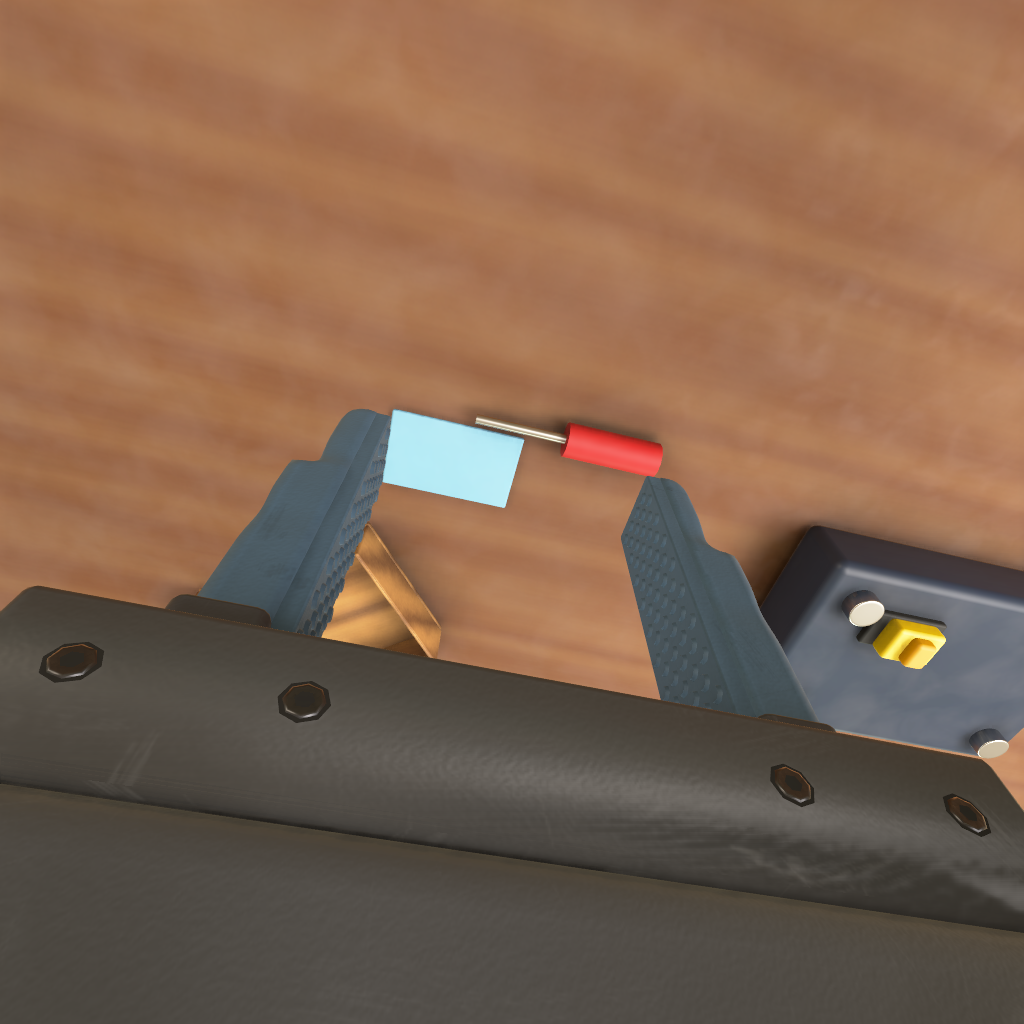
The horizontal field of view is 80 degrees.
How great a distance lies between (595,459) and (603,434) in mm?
16

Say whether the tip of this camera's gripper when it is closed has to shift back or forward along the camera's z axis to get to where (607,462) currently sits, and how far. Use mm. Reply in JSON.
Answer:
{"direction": "forward", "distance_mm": 225}

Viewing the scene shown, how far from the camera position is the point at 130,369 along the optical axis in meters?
0.37

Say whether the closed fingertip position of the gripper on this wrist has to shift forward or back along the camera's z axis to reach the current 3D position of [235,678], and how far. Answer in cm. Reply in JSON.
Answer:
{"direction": "back", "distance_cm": 9.5}

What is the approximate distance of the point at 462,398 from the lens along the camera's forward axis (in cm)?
37.7

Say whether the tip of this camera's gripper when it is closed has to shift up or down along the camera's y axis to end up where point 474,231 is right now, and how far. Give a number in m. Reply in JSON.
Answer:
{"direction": "up", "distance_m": 0.143}

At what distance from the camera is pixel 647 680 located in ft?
1.68

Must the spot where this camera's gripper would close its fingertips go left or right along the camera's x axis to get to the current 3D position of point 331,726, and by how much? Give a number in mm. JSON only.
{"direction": "left", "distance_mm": 17}

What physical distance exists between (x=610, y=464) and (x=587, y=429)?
0.087 feet

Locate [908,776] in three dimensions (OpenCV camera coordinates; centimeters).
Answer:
(4.5, 3.0, 6.9)

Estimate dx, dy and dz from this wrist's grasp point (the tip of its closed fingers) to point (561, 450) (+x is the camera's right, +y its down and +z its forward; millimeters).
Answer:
(31, -31, 232)

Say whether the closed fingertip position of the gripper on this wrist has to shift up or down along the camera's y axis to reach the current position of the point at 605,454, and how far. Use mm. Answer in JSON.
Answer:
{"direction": "up", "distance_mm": 27}

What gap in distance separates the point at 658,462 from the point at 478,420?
0.11 m

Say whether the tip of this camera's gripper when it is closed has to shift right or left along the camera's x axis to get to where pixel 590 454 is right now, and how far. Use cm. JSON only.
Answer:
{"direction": "right", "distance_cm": 4.8}

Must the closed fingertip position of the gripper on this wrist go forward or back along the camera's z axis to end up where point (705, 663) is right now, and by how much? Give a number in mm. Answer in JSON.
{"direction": "back", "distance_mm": 51}

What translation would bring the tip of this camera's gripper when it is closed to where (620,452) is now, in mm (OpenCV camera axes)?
(67, -28, 221)

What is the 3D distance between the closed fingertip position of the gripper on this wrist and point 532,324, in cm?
22.5

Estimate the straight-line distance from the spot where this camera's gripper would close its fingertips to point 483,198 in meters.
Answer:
0.23

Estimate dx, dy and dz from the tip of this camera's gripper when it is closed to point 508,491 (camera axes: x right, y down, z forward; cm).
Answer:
(-0.2, -0.6, 25.7)

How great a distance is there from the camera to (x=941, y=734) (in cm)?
46.7
